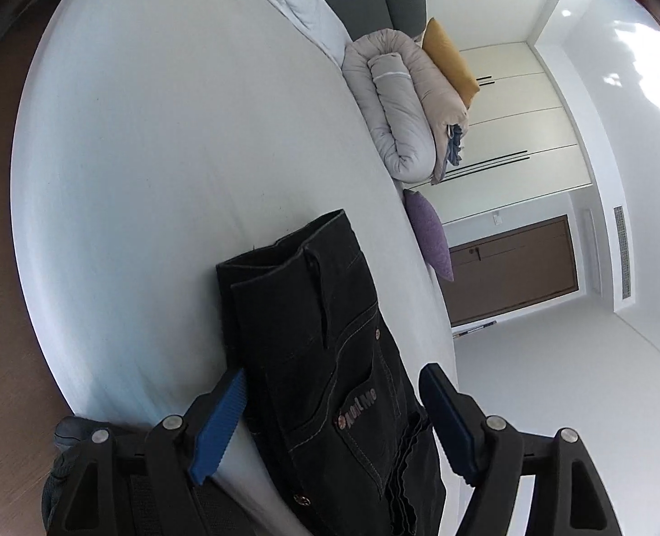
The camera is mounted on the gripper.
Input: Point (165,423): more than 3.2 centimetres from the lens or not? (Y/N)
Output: Y
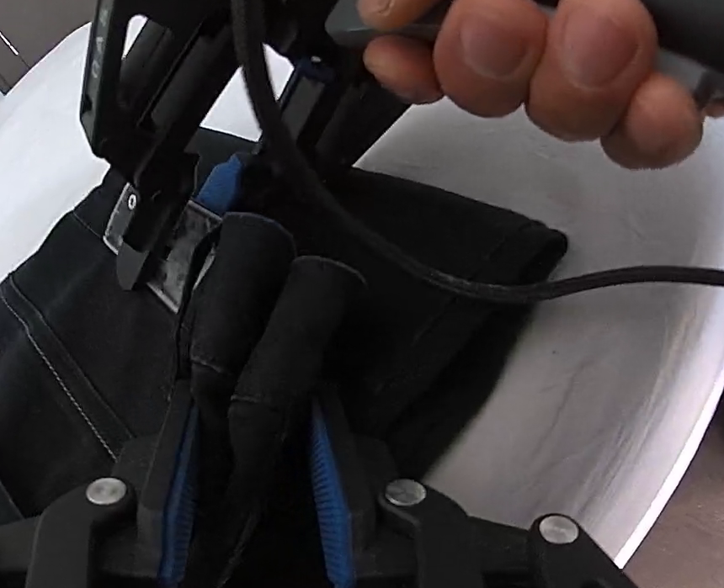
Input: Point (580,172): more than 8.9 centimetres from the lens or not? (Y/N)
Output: Y
